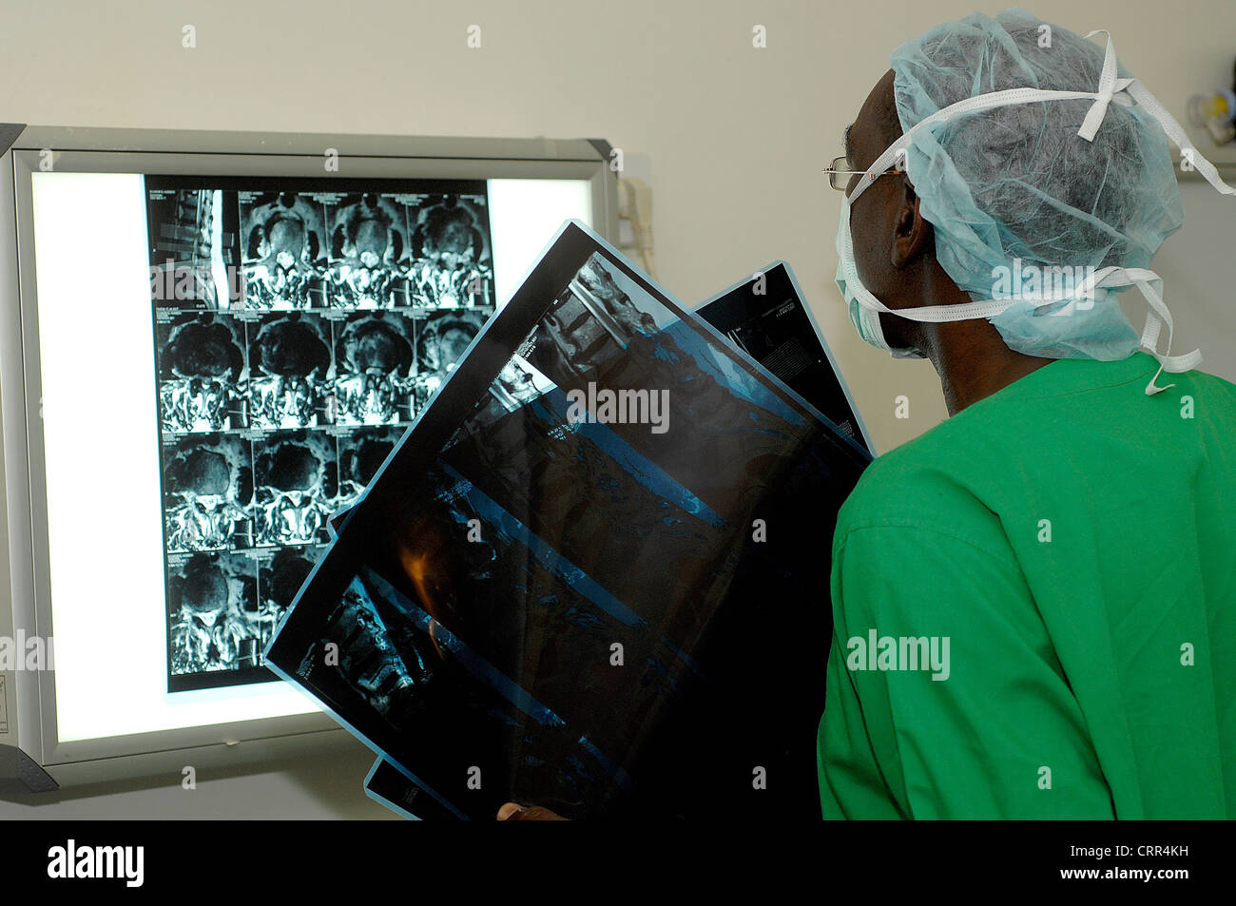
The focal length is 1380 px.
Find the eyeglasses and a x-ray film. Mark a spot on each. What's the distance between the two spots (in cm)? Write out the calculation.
Eyeglasses: at (845, 174), depth ≈ 101.9 cm
X-ray film: at (589, 568), depth ≈ 100.1 cm
Difference in the image plane ≈ 34.4 cm
Depth difference = 101.9 − 100.1 = 1.8 cm
Distance = √(difference in the image plane² + depth difference²) = √(34.4² + 1.8²) = 34.4 cm
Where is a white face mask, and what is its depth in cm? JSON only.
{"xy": [861, 295], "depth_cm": 102.1}
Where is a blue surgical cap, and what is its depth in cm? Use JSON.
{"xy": [1033, 174], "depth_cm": 92.2}
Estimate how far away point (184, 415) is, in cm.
115.2
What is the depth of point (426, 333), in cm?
122.0
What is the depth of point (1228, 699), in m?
0.91
